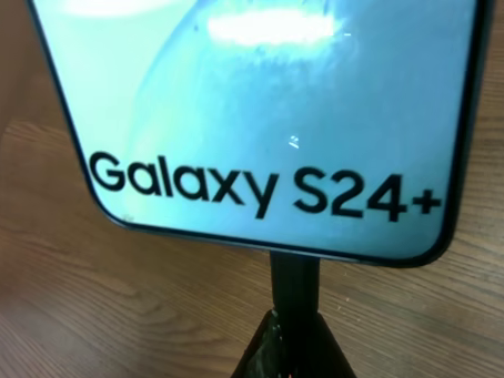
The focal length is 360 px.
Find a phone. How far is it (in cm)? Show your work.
Pixel: (270, 114)
Edge pixels: (71, 133), (470, 133)
Size in pixels = 470 - 71 = 399 px
Physical size ≈ 7.4 cm
Distance from the camera = focal length * physical size / size in pixels = 360 * 7.4 / 399 = 6.7 cm
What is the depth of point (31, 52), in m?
0.67
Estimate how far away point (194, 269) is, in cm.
39.8
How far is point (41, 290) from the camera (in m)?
0.49
